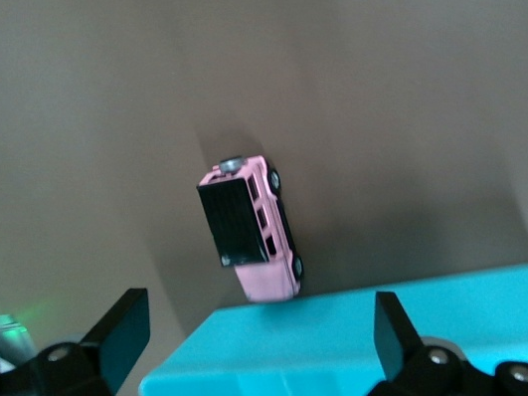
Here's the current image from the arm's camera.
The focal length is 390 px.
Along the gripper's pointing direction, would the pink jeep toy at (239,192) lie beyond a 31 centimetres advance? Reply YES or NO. NO.
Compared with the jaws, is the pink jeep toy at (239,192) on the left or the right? Left, judging by the image.
